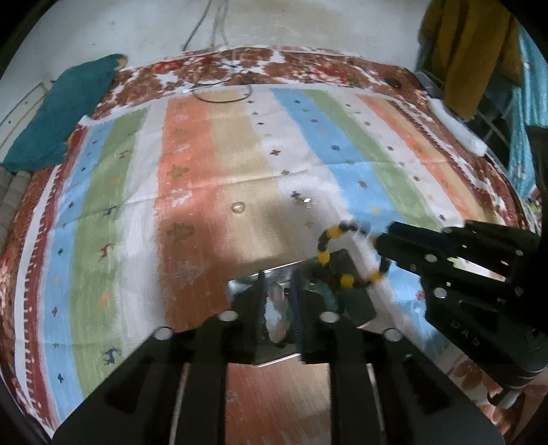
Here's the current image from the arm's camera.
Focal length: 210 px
Check which of the spot at pixel <154, 104> and the striped bedspread at <191, 192> is farther from the camera.
(A) the striped bedspread at <191, 192>
(B) the spot at pixel <154, 104>
B
Check which of the spot at pixel <426, 271> and the spot at pixel <138, 291> is farther from the camera.
(A) the spot at pixel <138, 291>
(B) the spot at pixel <426, 271>
A
Check which of the spot at pixel <244, 212> and the spot at pixel <282, 62> is farther from the camera.
(A) the spot at pixel <244, 212>
(B) the spot at pixel <282, 62>
B
Check which of the spot at pixel <152, 298> and the spot at pixel <279, 254> is farther from the camera.
(A) the spot at pixel <152, 298>
(B) the spot at pixel <279, 254>
B
How much is the distance from the spot at pixel <138, 291> to the striped bedspread at <191, 192>?
(A) 3.8 inches
(B) 7.0 inches
B
